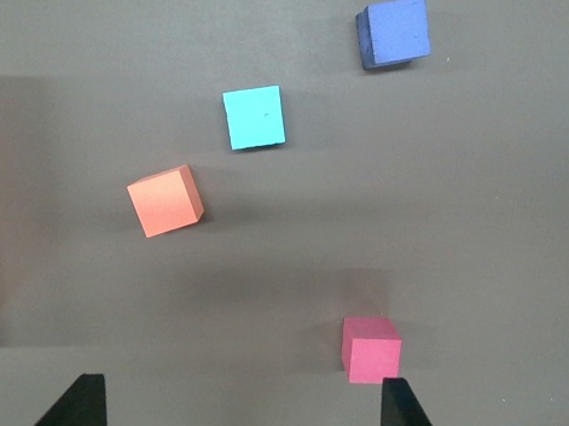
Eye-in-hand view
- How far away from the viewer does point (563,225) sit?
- 59.1 cm.
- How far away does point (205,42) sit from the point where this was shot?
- 52.5 cm.
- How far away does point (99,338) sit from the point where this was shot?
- 60.0 cm.
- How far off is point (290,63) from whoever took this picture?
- 53.5 cm.
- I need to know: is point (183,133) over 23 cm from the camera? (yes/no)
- Yes.
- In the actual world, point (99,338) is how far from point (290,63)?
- 42.0 cm.
